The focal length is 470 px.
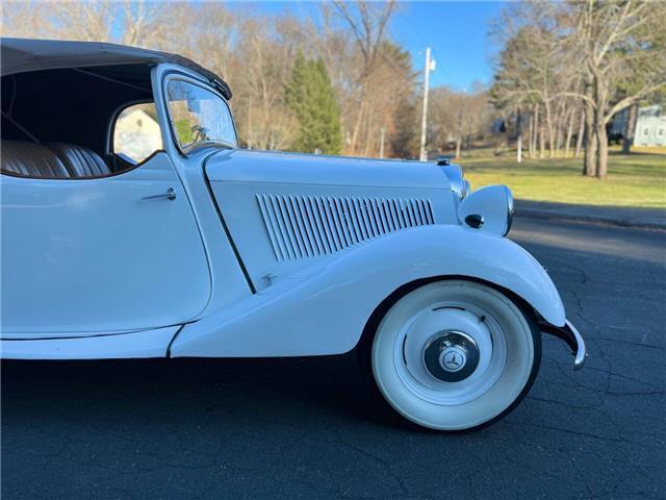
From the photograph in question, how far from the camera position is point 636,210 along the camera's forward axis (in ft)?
34.2

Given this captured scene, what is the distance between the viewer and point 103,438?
225cm

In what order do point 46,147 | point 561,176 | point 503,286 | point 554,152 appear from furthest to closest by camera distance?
point 554,152, point 561,176, point 46,147, point 503,286

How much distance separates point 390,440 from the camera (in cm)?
221

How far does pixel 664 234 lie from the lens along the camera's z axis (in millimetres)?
8188

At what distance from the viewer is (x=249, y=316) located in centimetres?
221

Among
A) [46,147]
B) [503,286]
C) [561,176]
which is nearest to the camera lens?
[503,286]

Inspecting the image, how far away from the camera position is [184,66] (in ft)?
9.18

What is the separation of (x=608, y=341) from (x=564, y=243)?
4099 millimetres

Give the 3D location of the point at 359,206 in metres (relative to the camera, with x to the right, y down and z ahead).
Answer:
(0.14, -0.24, 2.58)

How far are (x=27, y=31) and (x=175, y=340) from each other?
73.4 ft

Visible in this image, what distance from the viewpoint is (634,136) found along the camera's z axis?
47.9 m

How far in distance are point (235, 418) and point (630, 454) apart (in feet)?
6.08

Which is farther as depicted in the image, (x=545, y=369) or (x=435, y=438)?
(x=545, y=369)

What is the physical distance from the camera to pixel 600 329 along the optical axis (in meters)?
3.66

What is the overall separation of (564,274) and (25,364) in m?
5.14

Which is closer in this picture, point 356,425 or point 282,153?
point 356,425

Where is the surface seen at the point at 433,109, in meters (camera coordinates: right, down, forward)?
(11.76, -16.39, 55.47)

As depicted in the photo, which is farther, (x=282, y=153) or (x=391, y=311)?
(x=282, y=153)

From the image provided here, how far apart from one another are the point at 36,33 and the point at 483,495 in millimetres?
23840

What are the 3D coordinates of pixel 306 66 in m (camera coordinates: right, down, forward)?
(-1.70, -11.78, 30.39)

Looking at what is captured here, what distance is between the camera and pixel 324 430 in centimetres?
230

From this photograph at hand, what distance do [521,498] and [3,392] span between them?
273cm
